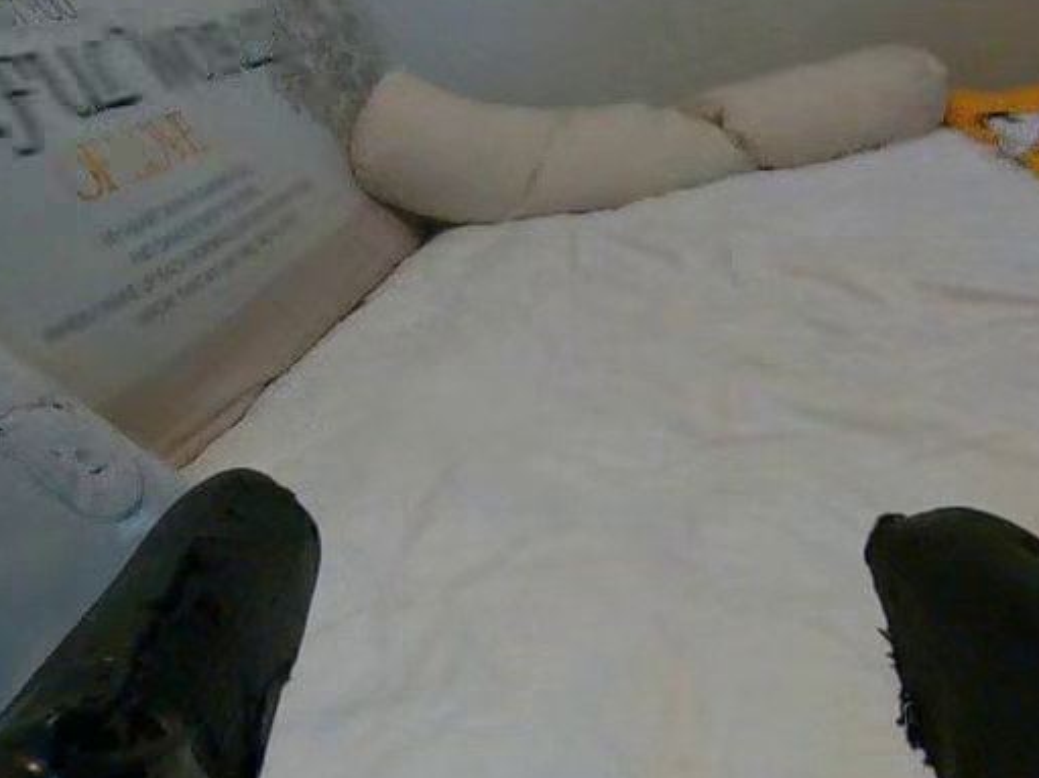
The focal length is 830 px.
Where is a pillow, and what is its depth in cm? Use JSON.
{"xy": [865, 98], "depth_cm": 94.9}
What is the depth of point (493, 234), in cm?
102.3
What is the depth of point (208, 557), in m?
0.078
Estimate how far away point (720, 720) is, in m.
0.323
